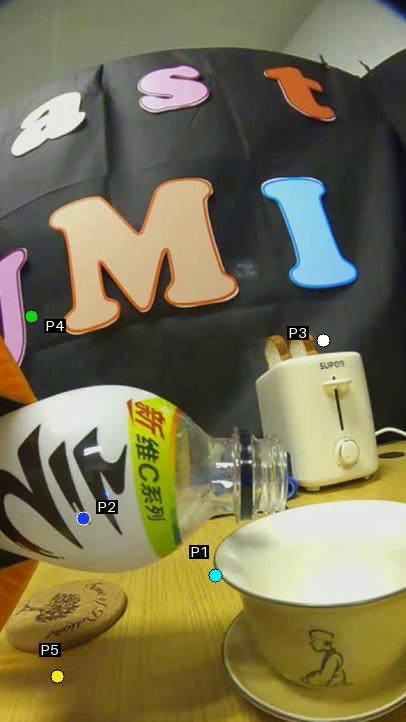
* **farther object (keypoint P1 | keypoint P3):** keypoint P3
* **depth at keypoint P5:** 107 millimetres
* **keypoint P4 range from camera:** 666 millimetres
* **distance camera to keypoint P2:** 78 millimetres
